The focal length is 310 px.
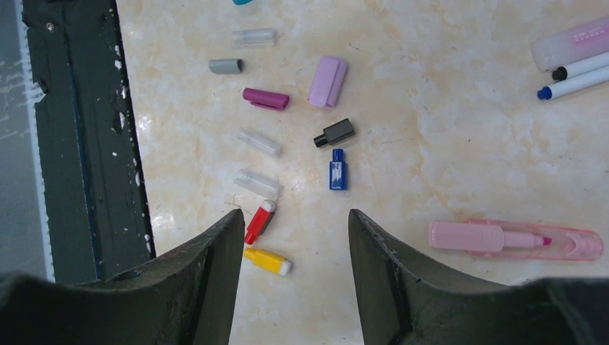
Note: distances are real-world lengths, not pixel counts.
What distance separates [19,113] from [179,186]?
223 millimetres

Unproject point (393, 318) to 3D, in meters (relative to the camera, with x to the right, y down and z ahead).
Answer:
(0.023, 0.036, 0.079)

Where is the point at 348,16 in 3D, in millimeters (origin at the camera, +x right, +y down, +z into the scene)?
(38, -137, 268)

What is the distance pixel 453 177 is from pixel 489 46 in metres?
0.10

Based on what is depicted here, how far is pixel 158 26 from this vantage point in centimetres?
31.8

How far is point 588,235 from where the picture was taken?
0.21m

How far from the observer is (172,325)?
0.06 meters

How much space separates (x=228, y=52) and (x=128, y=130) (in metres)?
0.13

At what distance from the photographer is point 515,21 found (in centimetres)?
23.5

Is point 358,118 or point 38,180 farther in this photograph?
point 38,180

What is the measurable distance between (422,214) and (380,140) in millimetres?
67

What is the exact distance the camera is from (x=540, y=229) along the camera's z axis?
0.717 feet

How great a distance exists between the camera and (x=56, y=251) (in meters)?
0.32

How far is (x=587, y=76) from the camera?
0.702 feet

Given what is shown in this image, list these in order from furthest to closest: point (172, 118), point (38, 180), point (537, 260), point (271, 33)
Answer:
point (38, 180) → point (172, 118) → point (271, 33) → point (537, 260)

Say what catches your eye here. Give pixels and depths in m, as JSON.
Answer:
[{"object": "red cap", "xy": [258, 221], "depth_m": 0.261}, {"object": "yellow cap", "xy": [267, 259], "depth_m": 0.258}, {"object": "black cap", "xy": [334, 134], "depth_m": 0.250}, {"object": "pink highlighter", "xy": [513, 239], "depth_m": 0.214}, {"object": "blue cap", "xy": [338, 174], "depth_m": 0.249}, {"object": "grey cap", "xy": [226, 66], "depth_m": 0.284}]

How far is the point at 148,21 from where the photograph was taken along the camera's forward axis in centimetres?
32.1

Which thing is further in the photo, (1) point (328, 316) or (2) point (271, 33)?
(2) point (271, 33)
